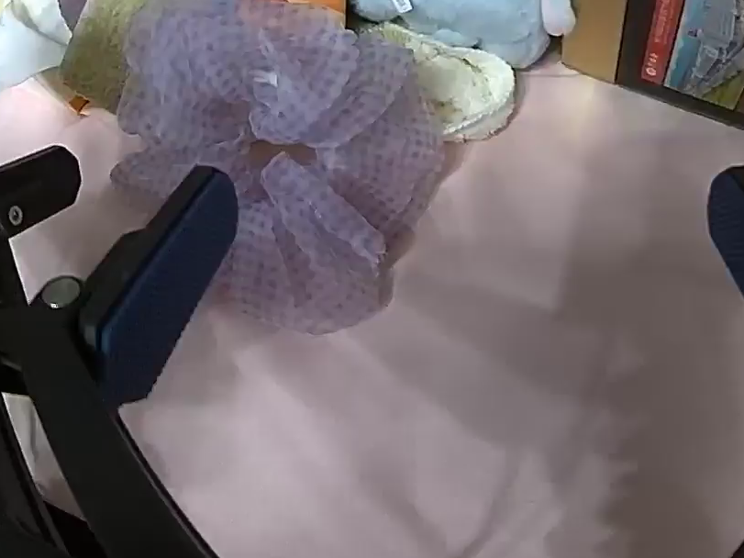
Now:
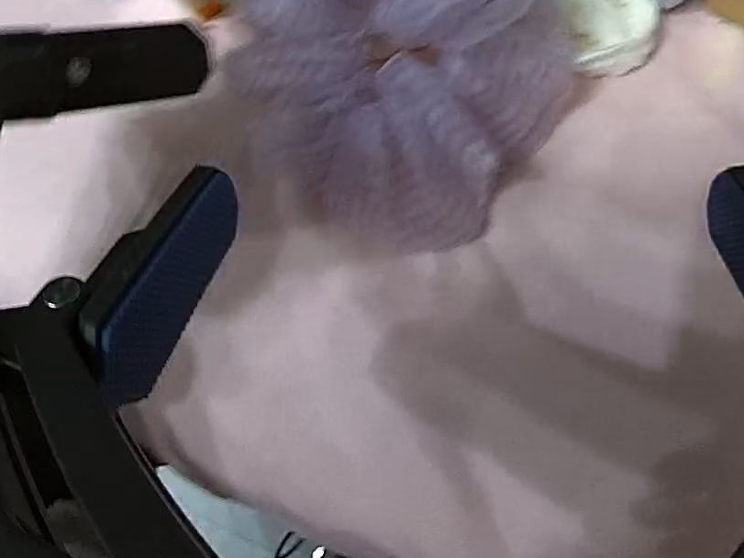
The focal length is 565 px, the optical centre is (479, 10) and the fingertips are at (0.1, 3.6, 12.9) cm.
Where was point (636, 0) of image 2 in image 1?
[492, 64]
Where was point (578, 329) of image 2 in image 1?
[490, 380]
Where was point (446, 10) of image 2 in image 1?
[317, 119]
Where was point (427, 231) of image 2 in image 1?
[333, 313]
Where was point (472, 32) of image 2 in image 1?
[344, 131]
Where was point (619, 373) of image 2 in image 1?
[538, 415]
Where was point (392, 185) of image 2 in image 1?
[292, 276]
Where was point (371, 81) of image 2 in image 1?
[256, 181]
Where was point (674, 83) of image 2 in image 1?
[536, 140]
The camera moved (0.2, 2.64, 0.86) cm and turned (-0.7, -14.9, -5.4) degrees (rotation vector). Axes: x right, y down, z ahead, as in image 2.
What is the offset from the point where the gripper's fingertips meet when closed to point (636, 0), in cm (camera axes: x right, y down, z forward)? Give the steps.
Match in image 1: (492, 64)
Lens distortion: small
Without the rotation = (492, 64) rotated by (0.7, 14.9, 5.4) degrees = (638, 67)
Disparity in y = 67 - 0 = 67 px
Pixels from centre = 67 - 10 = 57 px
Depth = (focal length · move down - pixels from centre · move ahead) / disparity = (565 · 2.64 - 57 · 0.86) / 67 = (1491.6 - 49.02) / 67 = 1442.58 / 67 = 21.5 cm
Right of the camera = (x - centre x) · depth / focal length = (636 - 479) · 21.5 / 565 = 6.0 cm
Down from the camera = (y - centre y) · depth / focal length = (0 - 10) · 21.5 / 565 = -0.4 cm
Offset = (right, down, depth) - fingertips = (6.0, -0.4, 21.5) - (0.1, 3.6, 12.9) = (5.9, -4.0, 8.6) cm
Would the fingertips close on that exact spot? no
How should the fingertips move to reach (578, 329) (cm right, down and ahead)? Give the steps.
Match in image 1: (490, 380)
Lens distortion: too large to triangulate
Depth ≈ 14.5 cm
Right of the camera ≈ 2.9 cm
Down from the camera ≈ 9.4 cm
Offset = (right, down, depth) - fingertips = (2.9, 9.4, 14.5) - (0.1, 3.6, 12.9) = (2.8, 5.8, 1.6) cm
Would the fingertips close on that exact spot? no
